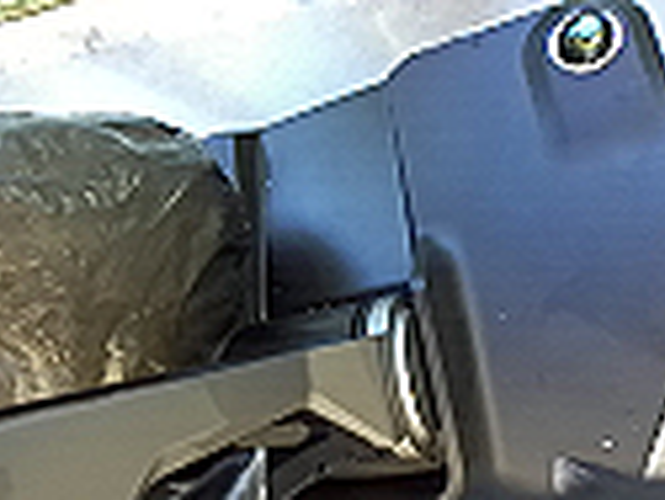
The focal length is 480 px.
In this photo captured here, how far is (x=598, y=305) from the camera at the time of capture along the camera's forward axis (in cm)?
35.2

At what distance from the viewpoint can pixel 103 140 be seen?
322mm

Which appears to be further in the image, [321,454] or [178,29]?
[178,29]

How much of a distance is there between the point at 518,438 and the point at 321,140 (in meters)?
0.37

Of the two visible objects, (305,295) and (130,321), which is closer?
(130,321)

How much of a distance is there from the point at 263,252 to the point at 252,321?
9.3 cm

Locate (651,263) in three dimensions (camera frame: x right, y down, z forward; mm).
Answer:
(233, 10, 342)

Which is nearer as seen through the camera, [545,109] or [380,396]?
[380,396]

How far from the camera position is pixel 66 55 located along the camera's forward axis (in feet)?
3.74

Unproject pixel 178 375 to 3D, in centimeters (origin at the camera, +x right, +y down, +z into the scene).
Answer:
(-6.7, 5.4, 21.1)

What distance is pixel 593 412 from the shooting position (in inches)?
13.52

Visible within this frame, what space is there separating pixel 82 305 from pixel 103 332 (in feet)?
0.07

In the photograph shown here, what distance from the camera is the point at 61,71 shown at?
1.14 metres

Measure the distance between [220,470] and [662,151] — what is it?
1.281 ft

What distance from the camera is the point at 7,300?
25.8cm

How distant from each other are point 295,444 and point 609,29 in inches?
15.30

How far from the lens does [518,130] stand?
403mm

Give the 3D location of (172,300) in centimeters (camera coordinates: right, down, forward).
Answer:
(-11.3, 3.6, 34.5)

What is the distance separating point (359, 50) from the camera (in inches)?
31.47

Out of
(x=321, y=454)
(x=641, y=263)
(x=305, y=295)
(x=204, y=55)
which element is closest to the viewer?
(x=321, y=454)

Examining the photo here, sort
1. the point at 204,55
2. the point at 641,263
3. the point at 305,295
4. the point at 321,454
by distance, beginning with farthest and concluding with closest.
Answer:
the point at 204,55 > the point at 305,295 > the point at 641,263 > the point at 321,454

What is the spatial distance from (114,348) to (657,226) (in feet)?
1.26

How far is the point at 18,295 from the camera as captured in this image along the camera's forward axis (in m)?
0.26
